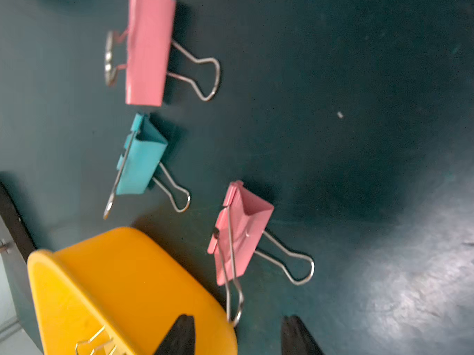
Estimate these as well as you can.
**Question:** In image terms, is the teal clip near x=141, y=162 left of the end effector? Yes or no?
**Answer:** yes

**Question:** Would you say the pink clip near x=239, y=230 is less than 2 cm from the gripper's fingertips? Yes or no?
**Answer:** no

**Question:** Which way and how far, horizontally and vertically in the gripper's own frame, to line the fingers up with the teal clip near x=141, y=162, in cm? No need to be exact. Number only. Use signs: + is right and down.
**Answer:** [-6, -4]

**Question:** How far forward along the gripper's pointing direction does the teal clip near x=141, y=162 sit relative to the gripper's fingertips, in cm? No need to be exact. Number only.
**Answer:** 8

